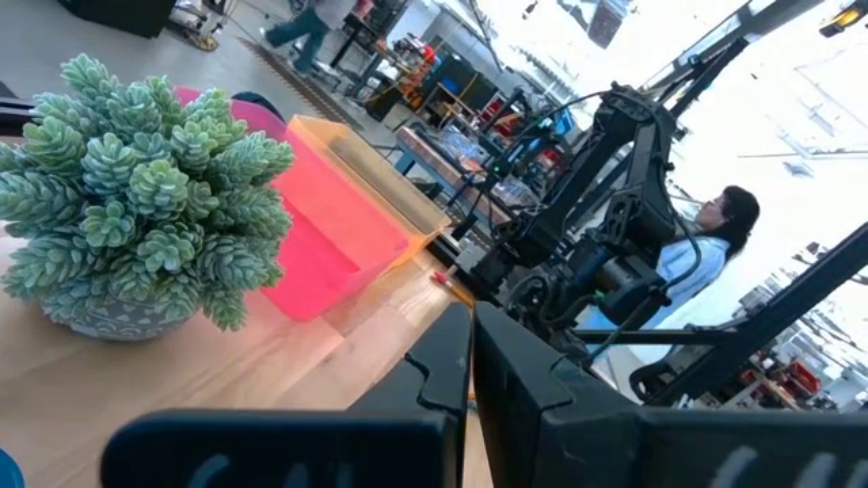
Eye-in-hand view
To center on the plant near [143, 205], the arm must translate left.
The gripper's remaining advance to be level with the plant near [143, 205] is 0.078 m.
